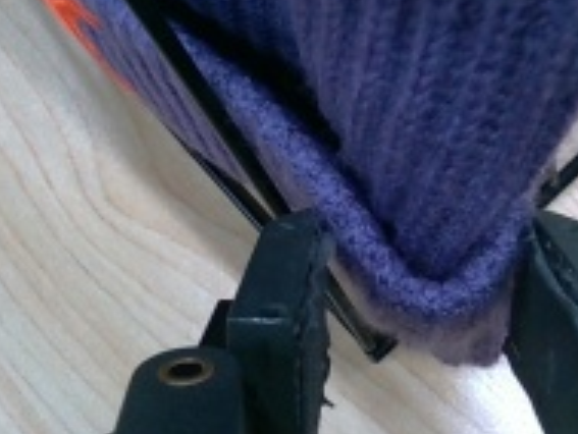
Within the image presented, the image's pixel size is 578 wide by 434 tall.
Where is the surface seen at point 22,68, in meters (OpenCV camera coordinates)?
(-0.077, -0.044, 0.205)

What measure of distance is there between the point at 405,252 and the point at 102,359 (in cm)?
10.1

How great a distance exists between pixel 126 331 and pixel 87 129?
60 mm

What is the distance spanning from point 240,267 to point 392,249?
79 millimetres

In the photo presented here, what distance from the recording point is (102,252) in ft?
0.603

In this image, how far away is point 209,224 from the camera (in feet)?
0.598

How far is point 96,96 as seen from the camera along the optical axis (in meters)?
0.199

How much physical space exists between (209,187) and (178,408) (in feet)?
0.414

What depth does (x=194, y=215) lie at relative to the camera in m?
0.184

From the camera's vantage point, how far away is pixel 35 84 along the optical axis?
20.3 cm

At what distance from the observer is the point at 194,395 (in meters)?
0.064

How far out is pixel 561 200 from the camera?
0.172m

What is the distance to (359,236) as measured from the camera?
103 millimetres

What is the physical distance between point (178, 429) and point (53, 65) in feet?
0.552

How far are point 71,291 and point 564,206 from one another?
132 millimetres

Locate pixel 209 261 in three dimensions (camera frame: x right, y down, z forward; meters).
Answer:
(-0.020, 0.012, 0.179)

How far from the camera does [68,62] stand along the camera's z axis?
8.03 inches

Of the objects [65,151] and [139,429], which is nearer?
[139,429]

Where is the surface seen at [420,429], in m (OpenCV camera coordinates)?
(0.032, 0.052, 0.159)
